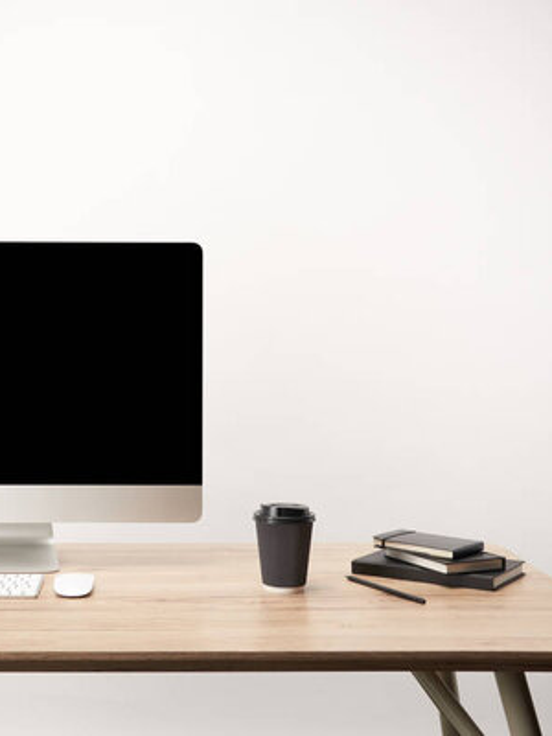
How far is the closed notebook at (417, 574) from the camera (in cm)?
144.8
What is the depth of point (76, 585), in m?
1.37
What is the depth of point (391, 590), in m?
1.36
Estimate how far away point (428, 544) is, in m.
1.48
